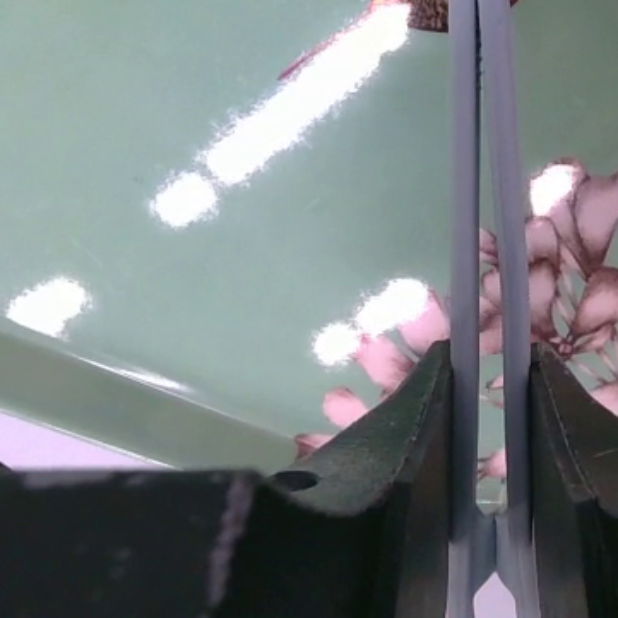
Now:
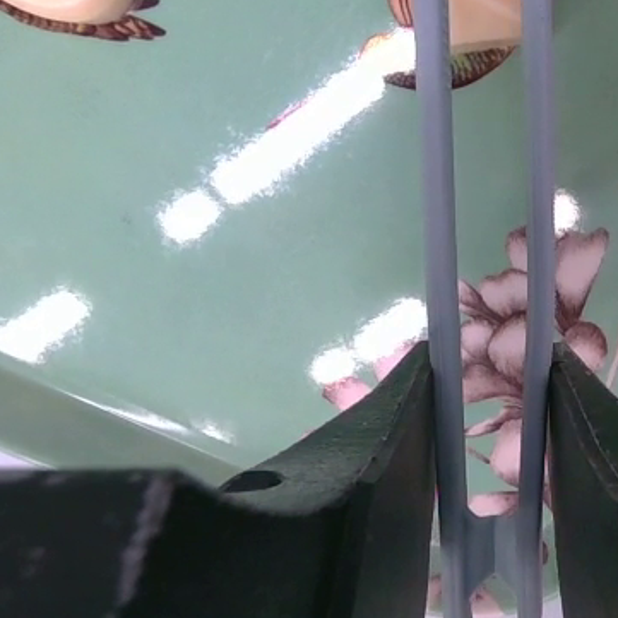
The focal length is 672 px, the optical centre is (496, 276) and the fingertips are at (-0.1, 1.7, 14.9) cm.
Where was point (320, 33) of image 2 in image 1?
out of view
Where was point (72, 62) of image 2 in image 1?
[74, 15]
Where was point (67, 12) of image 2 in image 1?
out of view
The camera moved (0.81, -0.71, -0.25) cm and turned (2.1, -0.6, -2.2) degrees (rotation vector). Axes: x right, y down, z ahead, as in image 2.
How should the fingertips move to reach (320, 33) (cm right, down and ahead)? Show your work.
In image 1: out of view, so can't triangulate
Estimated depth ≈ 15.5 cm
Right of the camera = (x - centre x) × depth / focal length = (320 - 496) × 15.5 / 672 = -4.1 cm
Down from the camera = (y - centre y) × depth / focal length = (33 - 276) × 15.5 / 672 = -5.6 cm
From the fingertips = (right, down, depth) - fingertips = (-4.1, -5.6, 15.5) - (-0.1, 1.7, 14.9) = (-4.0, -7.3, 0.6) cm
Would closing now pinch that exact spot? no
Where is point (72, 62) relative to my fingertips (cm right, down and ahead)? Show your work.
In image 1: (74, 15)
Lens distortion: small
With the camera's turn undone = (74, 15) rotated by (-2.1, 0.6, 2.2) degrees = (99, 29)
Parallax in y = 29 - 62 = -33 px
Pixels from centre = 29 - 276 = -247 px
Depth = (focal length × move down - pixels from centre × move ahead) / parallax = (672 × (-0.71) - (-247) × (-0.25)) / (-33) = (-477.12 - 61.75) / (-33) = -538.87 / (-33) = 16.3 cm
Right of the camera ≈ -10.4 cm
Down from the camera ≈ -5.3 cm
From the fingertips = (right, down, depth) - fingertips = (-10.4, -5.3, 16.3) - (-0.1, 1.7, 14.9) = (-10.3, -7.0, 1.4) cm
Would closing now pinch that exact spot? no
